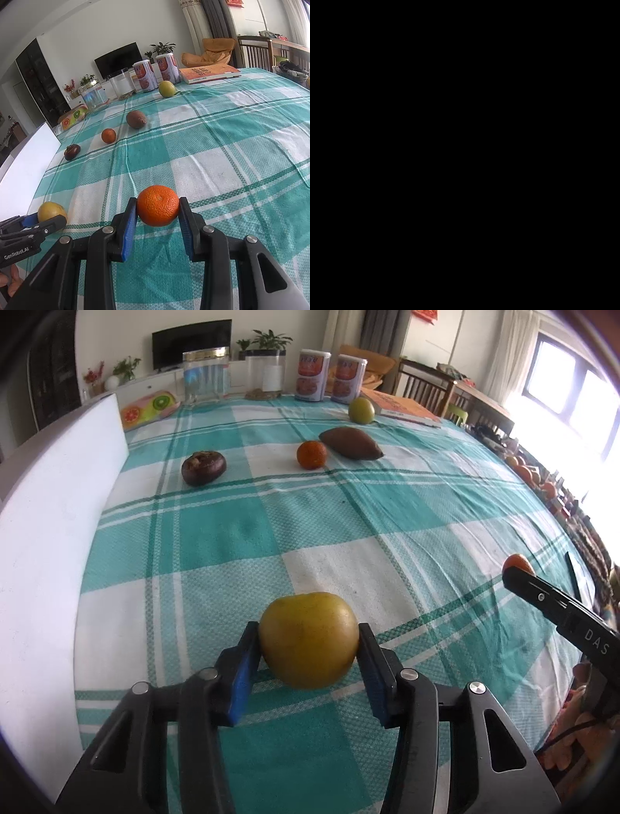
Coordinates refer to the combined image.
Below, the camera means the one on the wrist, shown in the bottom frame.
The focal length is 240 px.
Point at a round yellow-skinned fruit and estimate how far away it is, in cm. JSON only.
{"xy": [308, 639], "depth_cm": 9.3}
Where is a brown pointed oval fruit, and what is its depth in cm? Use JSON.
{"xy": [350, 443], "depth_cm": 25.5}
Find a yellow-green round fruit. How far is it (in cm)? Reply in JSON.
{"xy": [361, 410], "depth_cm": 34.7}
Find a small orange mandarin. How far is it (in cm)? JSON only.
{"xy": [311, 455], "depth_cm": 22.7}
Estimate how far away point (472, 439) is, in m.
0.514
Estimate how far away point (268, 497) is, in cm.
20.6
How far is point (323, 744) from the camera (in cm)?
10.0
